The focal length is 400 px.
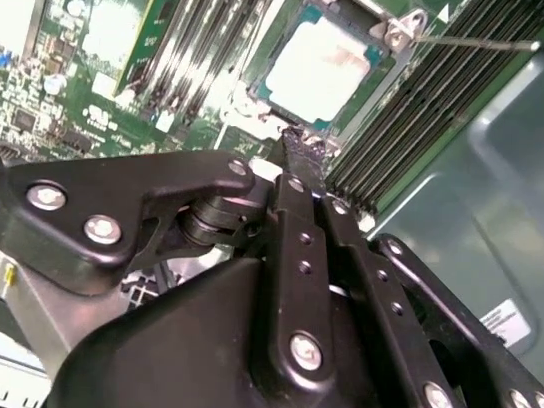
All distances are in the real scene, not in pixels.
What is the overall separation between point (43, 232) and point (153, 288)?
0.258m

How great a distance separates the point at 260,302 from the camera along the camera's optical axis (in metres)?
0.077

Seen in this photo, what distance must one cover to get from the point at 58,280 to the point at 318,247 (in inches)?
2.16

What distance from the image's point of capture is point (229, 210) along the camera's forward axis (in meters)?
0.110

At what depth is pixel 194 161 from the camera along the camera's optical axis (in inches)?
4.15

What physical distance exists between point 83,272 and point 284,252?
0.039 metres

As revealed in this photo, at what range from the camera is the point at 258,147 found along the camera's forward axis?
0.236 metres

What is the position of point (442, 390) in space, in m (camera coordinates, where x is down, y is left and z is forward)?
(0.032, -0.029, 0.070)

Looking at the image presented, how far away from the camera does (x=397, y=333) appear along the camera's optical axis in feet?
0.257

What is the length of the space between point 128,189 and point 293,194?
0.050 m

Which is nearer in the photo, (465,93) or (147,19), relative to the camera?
(147,19)

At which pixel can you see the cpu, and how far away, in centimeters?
(323, 72), 20.1 centimeters

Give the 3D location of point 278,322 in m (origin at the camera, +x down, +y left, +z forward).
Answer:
(0.020, -0.001, 0.067)

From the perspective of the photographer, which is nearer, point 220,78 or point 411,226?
point 220,78

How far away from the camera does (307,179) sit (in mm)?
136

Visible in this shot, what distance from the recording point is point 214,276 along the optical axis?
3.15 inches

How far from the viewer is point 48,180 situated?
0.073 m

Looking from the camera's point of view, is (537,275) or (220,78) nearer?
(537,275)
